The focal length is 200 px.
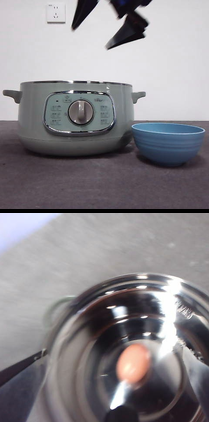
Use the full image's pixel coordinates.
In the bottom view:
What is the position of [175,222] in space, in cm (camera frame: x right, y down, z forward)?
(19.6, -26.4, 53.4)

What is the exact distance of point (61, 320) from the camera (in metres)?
0.271

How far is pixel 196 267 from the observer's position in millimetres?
434

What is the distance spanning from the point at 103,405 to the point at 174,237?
0.437 meters

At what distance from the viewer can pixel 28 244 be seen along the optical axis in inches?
25.02

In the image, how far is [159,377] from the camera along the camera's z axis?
1.016ft

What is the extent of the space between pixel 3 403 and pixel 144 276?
0.734 ft

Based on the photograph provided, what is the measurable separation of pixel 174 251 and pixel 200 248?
0.060m

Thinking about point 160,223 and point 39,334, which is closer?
point 39,334

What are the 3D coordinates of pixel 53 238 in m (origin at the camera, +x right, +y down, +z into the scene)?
(-0.156, -0.244, 0.621)

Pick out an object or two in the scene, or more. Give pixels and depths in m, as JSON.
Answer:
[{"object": "pinkish egg", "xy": [134, 363], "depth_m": 0.268}]

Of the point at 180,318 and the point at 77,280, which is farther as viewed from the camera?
the point at 77,280

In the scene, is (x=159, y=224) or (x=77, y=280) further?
(x=159, y=224)

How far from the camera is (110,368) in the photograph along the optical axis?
0.334 m

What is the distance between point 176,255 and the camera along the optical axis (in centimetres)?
46.8

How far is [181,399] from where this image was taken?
265 millimetres

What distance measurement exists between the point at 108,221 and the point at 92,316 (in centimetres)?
43.2

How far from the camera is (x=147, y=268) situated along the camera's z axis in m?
0.469
